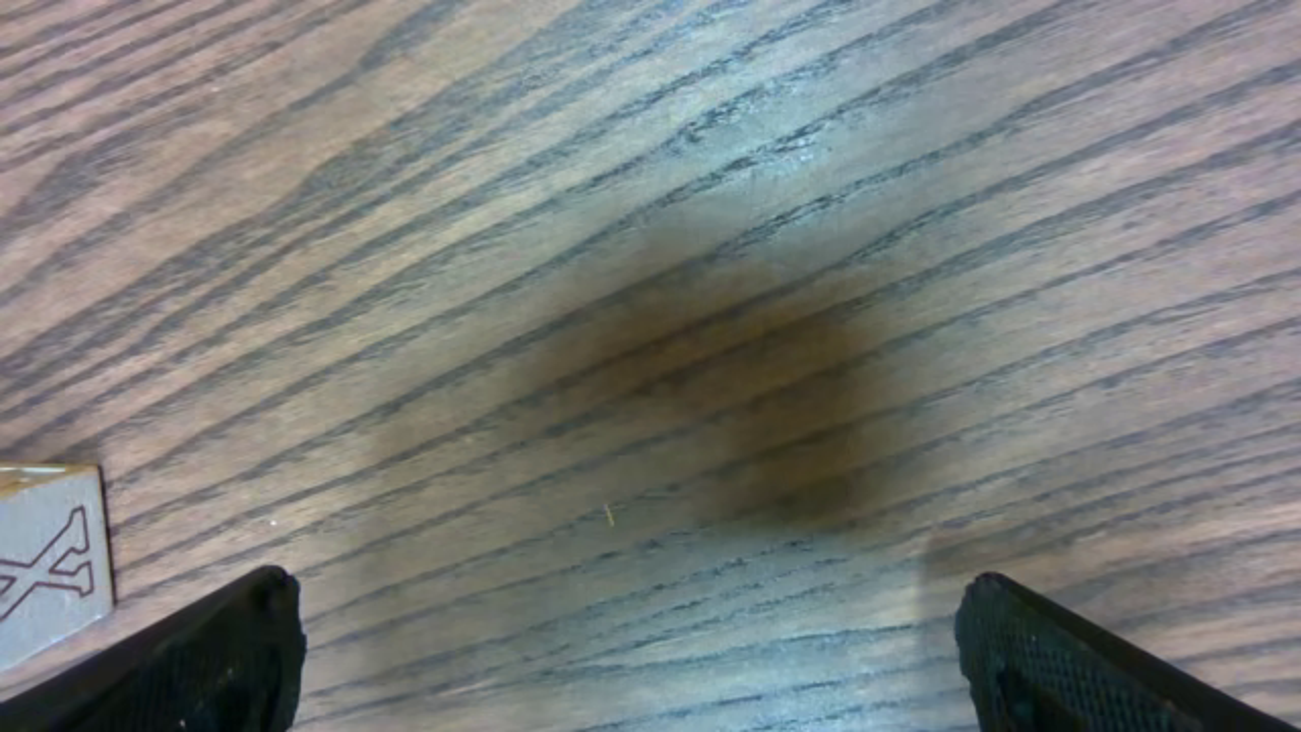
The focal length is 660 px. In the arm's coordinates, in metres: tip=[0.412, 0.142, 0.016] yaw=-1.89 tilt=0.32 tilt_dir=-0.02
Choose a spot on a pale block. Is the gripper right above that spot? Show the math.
Pale block: pixel (43, 554)
Spot straight below the gripper: (657, 542)
Gap right in the picture ≈ -0.111 m
Gap up in the picture ≈ -0.003 m
Picture right, in the arm's axes = (cos(yaw), sin(yaw)) = (cos(-1.89), sin(-1.89)) = (-0.314, -0.949)
Picture up, in the arm's axes = (-sin(yaw), cos(yaw)) = (0.949, -0.314)
Move = gap right × picture right + gap up × picture up = -0.111 × (-0.314, -0.949) + (-0.003) × (0.949, -0.314) = (0.032, 0.106) m
Goal = tip + move = (0.412, 0.142) + (0.032, 0.106) = (0.444, 0.248) m
Distance to move = √(0.032² + 0.106²) = 0.111 m
Lined up (within 0.02 m)? 0.111 ≥ 0.02, so no
